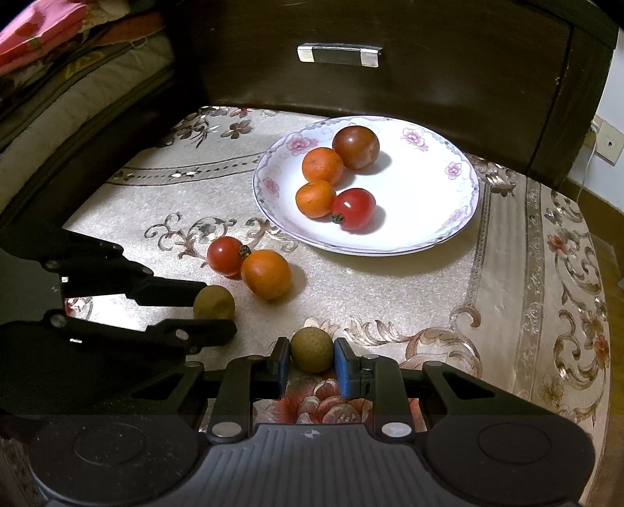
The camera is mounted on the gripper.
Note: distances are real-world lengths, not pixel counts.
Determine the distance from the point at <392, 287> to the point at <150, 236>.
The distance is about 8.5 inches.
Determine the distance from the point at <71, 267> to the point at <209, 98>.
The distance is about 14.9 inches.
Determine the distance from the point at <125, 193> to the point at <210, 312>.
The distance is about 9.1 inches.
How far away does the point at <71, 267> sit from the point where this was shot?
4.2 inches or so.
